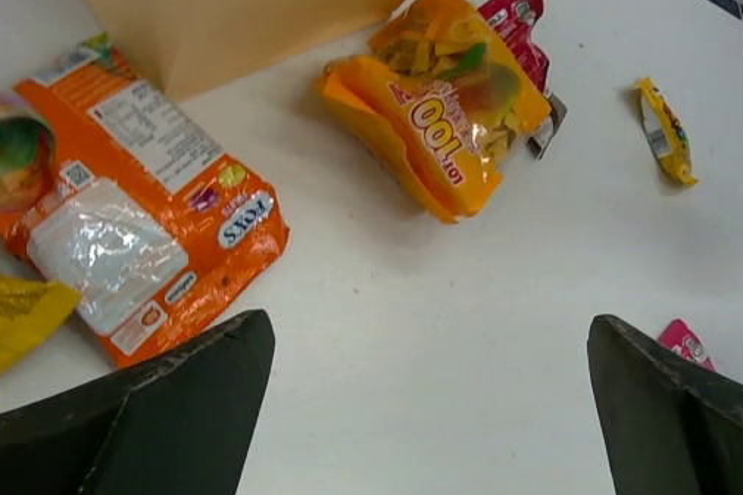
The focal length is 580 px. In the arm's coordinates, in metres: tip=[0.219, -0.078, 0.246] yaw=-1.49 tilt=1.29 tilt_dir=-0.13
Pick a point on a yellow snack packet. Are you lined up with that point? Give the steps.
Yellow snack packet: at (440, 103)
Spot straight below the gripper: (201, 398)
Error right in the picture: about 0.099 m
Error up in the picture: about 0.185 m
Picture right, in the arm's axes = (cos(yaw), sin(yaw)) = (cos(-1.49), sin(-1.49)) = (0.081, -0.997)
Picture up, in the arm's axes = (-sin(yaw), cos(yaw)) = (0.997, 0.081)
Move = error right * picture right + error up * picture up = 0.099 * (0.081, -0.997) + 0.185 * (0.997, 0.081) = (0.192, -0.084) m
New position = tip + move = (0.219, -0.078) + (0.192, -0.084) = (0.411, -0.162) m
Distance to move = sqrt(0.192^2 + (-0.084)^2) = 0.210 m
Lined up (within 0.02 m)? 0.210 >= 0.02, so no
